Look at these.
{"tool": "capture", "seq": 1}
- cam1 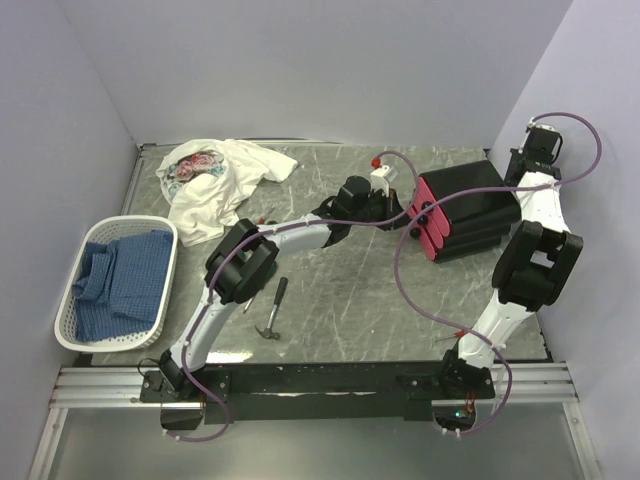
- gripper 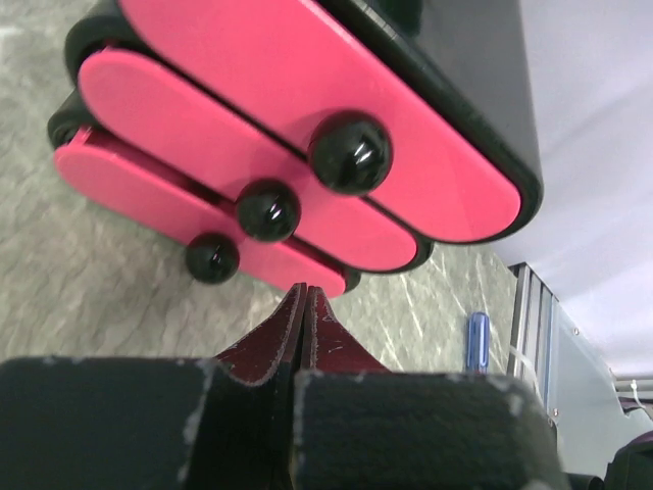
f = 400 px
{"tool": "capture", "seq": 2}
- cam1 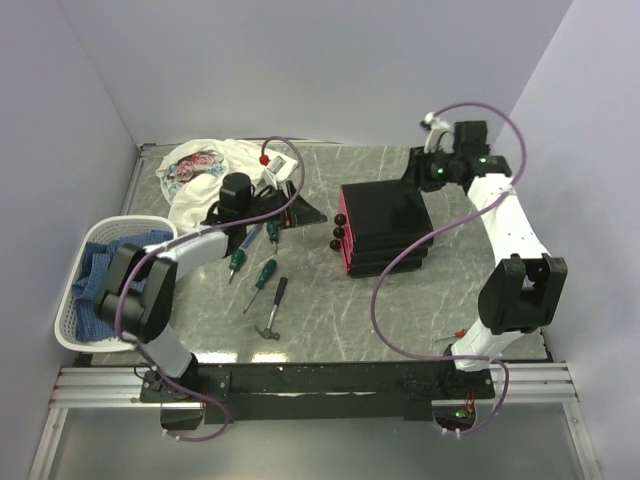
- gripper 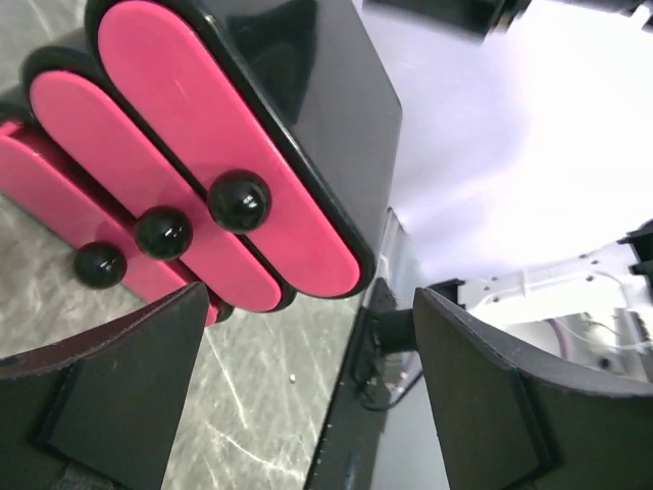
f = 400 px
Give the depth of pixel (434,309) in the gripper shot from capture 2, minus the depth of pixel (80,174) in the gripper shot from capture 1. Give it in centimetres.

-8.0

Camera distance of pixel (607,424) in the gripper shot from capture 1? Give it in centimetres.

56.2

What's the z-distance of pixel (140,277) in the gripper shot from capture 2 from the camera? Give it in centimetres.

26.8

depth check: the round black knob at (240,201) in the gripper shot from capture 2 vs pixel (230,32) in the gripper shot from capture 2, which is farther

round black knob at (240,201) in the gripper shot from capture 2

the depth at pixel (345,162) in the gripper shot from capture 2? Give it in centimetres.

22.4

